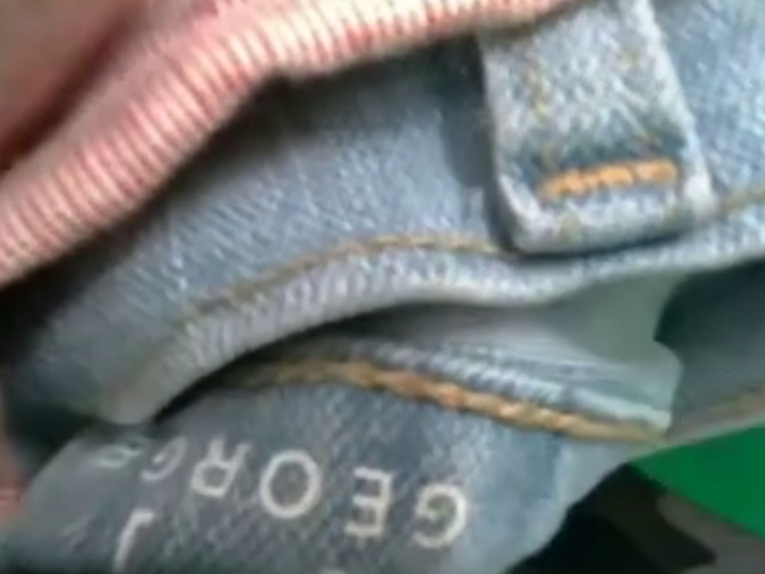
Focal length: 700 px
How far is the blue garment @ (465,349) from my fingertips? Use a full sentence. The distance from the fingertips to the blue garment @ (465,349) is 5 cm.
